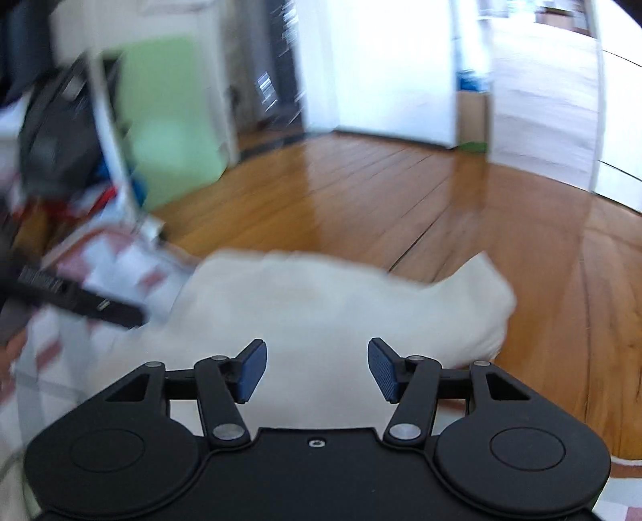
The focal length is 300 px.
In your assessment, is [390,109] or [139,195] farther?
[390,109]

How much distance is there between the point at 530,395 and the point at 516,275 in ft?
1.483

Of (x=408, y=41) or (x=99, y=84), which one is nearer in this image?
(x=99, y=84)

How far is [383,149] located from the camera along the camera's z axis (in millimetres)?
1129

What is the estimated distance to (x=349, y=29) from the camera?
1.152 m

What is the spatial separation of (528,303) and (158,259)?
0.657 meters

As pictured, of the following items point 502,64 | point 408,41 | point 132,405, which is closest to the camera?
point 132,405

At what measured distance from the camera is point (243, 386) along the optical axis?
0.312 feet

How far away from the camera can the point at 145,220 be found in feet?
2.211

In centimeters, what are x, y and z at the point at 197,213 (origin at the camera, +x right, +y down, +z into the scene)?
(-31.5, -18.3, 75.3)

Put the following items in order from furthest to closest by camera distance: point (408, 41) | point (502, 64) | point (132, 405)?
point (408, 41) → point (502, 64) → point (132, 405)

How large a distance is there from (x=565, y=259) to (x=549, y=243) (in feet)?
0.199

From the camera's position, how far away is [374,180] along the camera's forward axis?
820 mm

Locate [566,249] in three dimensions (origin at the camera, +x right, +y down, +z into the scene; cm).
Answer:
(52.8, -6.7, 47.3)

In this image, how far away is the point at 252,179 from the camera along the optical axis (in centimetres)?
93.4

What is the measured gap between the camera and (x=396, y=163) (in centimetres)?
94.9

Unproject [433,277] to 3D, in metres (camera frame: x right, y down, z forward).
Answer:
(0.180, -0.005, 0.441)

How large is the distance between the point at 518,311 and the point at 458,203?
1.282 ft

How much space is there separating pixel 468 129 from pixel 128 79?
1.305 meters

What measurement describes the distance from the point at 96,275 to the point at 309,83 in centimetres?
162.7

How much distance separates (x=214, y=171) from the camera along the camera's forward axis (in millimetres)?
1018

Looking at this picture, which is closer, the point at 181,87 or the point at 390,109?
the point at 181,87

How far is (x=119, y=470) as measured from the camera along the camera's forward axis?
1.55 inches
